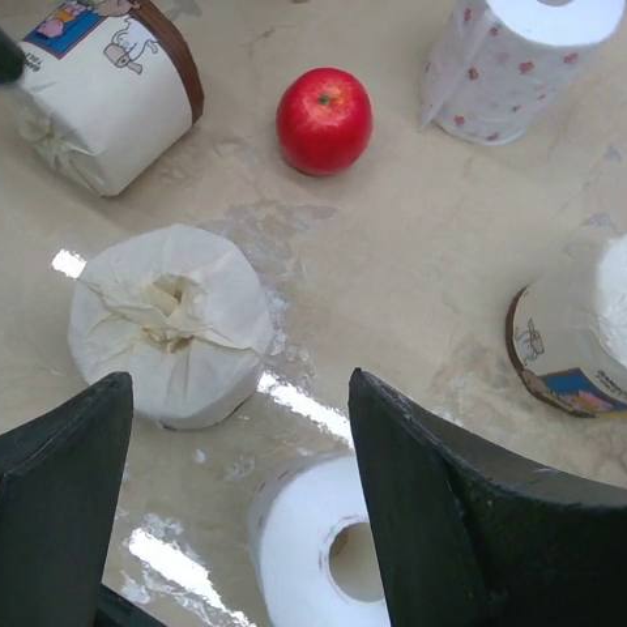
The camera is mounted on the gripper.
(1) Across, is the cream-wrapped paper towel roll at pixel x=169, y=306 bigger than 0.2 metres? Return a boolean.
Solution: False
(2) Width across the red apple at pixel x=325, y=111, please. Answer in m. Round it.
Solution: 0.07 metres.
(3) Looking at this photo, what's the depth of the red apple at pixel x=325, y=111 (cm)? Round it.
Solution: 38 centimetres.
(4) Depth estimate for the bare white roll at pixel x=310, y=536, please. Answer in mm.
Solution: 259 millimetres.
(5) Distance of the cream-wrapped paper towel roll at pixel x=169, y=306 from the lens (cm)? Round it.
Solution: 28 centimetres.
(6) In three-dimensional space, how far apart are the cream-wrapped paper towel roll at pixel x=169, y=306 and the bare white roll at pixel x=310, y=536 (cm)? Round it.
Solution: 14 centimetres.
